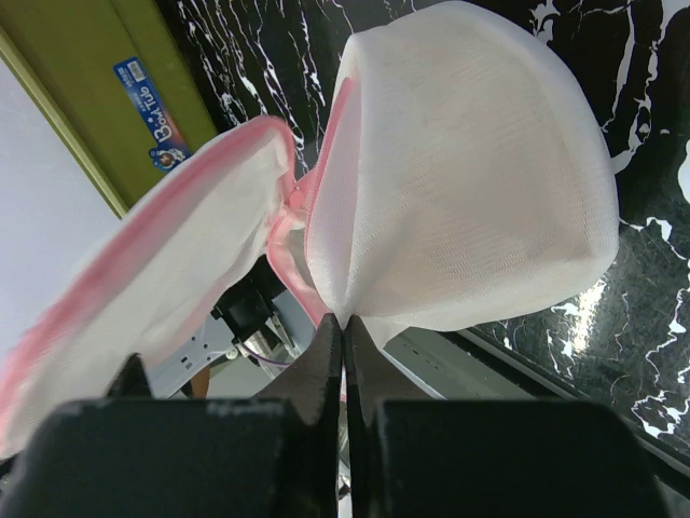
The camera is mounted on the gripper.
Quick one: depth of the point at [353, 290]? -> 13.0 cm
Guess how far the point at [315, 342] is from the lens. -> 11.1 cm
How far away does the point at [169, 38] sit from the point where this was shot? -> 45.4 cm
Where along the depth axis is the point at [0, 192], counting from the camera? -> 62.6 cm
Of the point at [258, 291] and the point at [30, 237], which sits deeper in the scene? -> the point at [30, 237]
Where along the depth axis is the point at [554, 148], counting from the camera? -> 14.1 cm
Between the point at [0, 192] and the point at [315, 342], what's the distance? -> 74.0 cm
